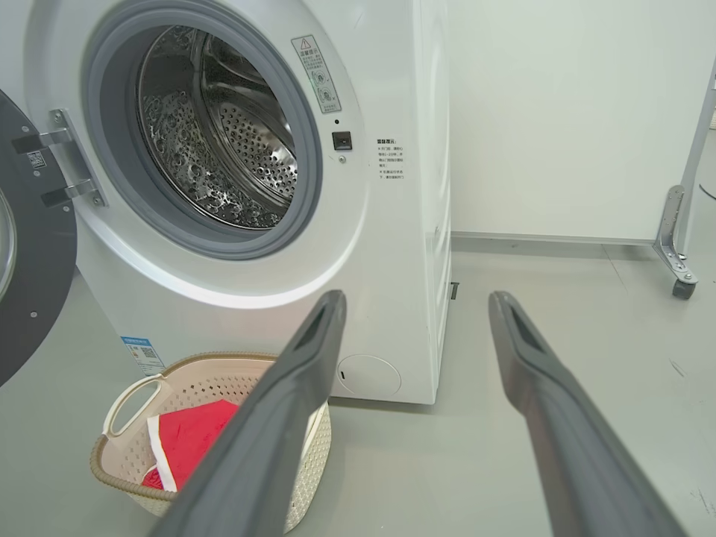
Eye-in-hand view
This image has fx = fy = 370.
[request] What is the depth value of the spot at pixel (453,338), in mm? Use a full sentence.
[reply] In this image, the depth of the spot at pixel (453,338) is roughly 795mm.
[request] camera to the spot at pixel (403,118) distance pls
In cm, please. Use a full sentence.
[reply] Seen from the camera, the spot at pixel (403,118) lies at a depth of 39.4cm.
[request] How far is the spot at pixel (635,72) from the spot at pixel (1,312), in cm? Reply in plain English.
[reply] Straight-line distance, the spot at pixel (635,72) to the spot at pixel (1,312): 116.0cm.
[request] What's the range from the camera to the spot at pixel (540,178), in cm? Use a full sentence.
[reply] The spot at pixel (540,178) lies at roughly 91.1cm from the camera.
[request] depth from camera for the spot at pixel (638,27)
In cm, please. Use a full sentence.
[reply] From the lens, the spot at pixel (638,27) is about 70.0cm away.
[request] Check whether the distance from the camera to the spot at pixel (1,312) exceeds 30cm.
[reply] yes
